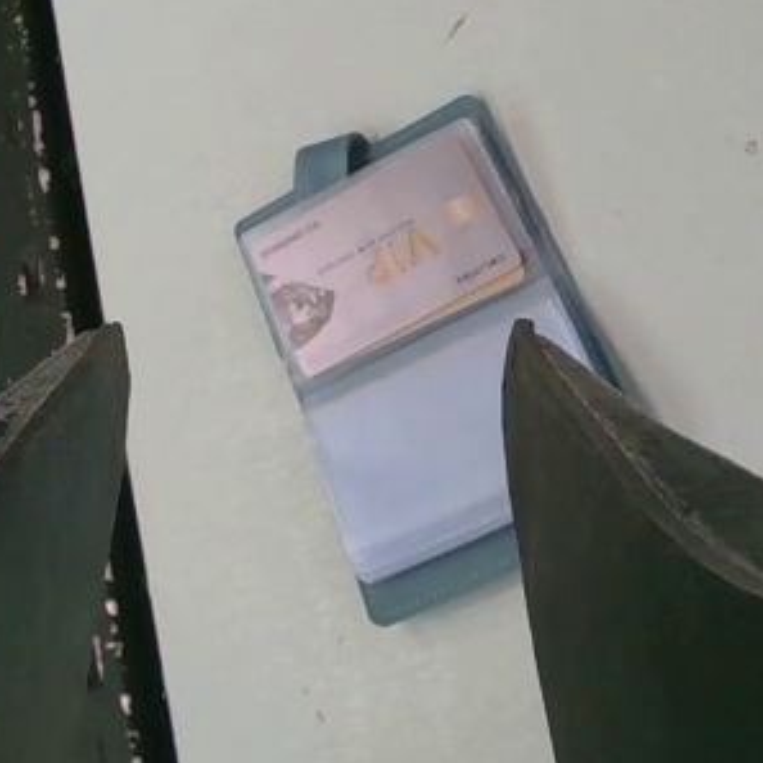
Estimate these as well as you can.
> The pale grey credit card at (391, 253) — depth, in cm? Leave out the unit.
38.7
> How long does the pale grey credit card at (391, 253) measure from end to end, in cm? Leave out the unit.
8.7
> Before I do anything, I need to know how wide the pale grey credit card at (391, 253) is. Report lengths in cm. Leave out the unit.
5.6
